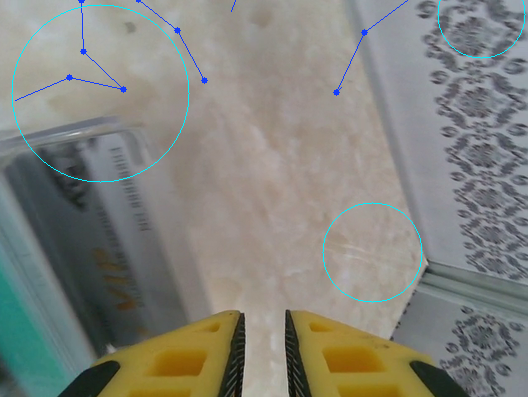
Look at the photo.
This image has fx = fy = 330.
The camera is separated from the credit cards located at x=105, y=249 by 10.4 cm.
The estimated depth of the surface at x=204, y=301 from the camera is 10.7 cm.
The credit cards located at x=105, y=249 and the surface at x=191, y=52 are 12.0 cm apart.
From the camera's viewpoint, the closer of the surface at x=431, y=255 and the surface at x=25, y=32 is the surface at x=25, y=32.
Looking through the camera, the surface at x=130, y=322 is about 11.6 cm away.
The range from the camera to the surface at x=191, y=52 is 17.7 cm.
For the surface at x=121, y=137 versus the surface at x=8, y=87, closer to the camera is the surface at x=121, y=137.
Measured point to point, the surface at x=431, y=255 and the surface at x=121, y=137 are 49.5 cm apart.
